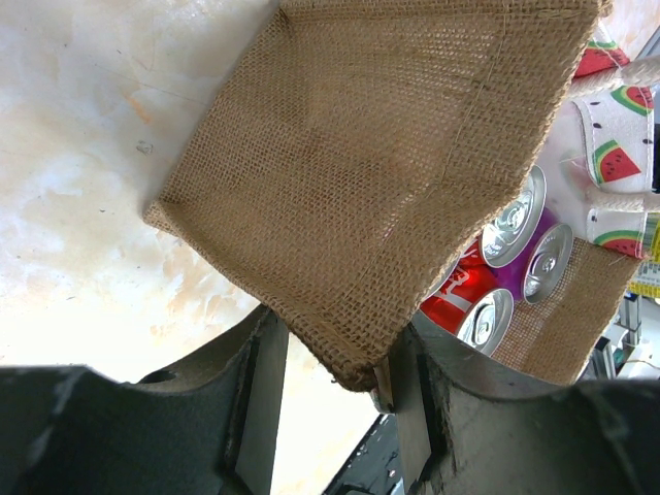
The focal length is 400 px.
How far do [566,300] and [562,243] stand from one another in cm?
3.7

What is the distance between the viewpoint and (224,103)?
195mm

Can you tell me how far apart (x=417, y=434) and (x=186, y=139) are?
171 mm

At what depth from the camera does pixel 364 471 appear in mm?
430

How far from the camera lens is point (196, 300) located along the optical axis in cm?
23.5

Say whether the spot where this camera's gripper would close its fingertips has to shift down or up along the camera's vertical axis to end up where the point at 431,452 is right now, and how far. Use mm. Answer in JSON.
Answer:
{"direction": "down", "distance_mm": 21}

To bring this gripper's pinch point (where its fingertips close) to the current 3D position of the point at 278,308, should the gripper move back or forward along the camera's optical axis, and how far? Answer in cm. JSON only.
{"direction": "back", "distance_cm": 2.7}

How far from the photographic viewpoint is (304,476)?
0.367 metres

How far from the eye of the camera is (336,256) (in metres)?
0.125

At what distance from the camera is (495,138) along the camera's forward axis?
0.366 ft

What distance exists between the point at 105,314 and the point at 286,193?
0.126 meters

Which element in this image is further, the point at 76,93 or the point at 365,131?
the point at 76,93

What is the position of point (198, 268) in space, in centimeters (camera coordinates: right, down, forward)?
(-7.7, 1.2, 22.8)

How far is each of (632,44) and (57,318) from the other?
60.9cm

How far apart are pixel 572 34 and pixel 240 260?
0.123 meters

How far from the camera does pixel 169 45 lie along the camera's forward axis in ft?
0.590

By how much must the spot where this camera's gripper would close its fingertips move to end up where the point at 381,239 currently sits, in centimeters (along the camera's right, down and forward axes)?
(1.3, -2.2, -3.0)

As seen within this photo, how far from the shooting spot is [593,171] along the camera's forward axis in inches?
8.64

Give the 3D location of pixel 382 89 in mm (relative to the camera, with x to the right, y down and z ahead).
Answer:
(17, -56, 142)

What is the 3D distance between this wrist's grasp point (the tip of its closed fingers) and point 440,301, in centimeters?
8.0

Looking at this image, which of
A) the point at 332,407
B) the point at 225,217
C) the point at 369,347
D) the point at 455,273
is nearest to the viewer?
the point at 369,347

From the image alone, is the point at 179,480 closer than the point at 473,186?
Yes

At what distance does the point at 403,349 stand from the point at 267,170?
0.300 ft

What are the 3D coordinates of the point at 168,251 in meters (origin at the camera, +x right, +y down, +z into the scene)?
(-0.089, 0.002, 0.213)

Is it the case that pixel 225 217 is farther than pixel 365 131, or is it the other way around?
pixel 225 217

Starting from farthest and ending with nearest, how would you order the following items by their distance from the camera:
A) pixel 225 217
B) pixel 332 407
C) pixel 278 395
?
pixel 332 407 → pixel 225 217 → pixel 278 395

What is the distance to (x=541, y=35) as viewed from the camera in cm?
11.2
